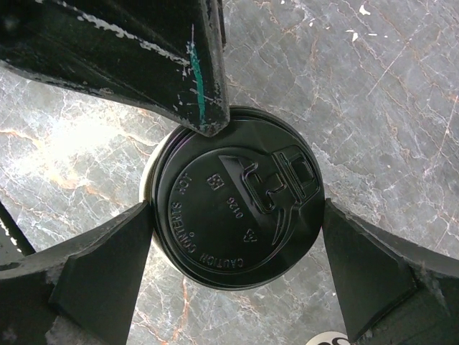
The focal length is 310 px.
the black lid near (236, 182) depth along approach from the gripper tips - 0.5 centimeters
